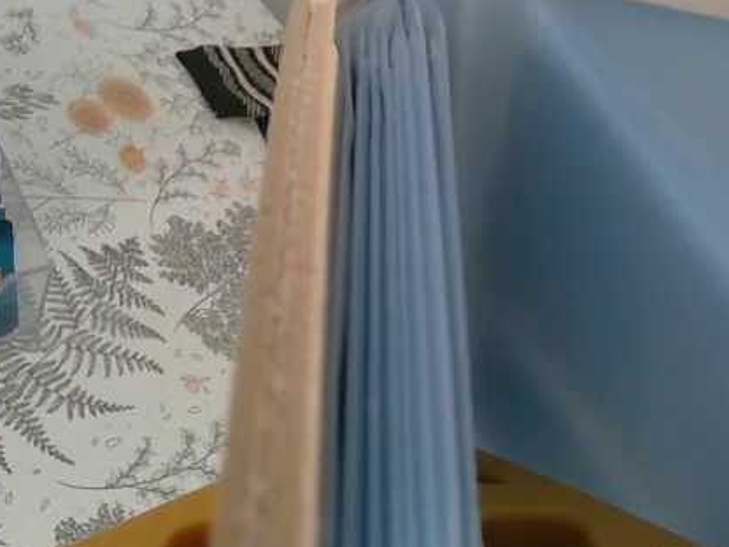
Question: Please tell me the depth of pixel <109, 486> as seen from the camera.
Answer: 33 cm

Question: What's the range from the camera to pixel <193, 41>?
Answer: 57 cm

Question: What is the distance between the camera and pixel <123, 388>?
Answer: 37 cm

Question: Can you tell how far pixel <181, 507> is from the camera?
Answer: 7 cm

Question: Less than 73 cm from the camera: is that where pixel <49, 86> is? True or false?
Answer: true

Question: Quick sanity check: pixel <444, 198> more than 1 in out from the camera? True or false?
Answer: true

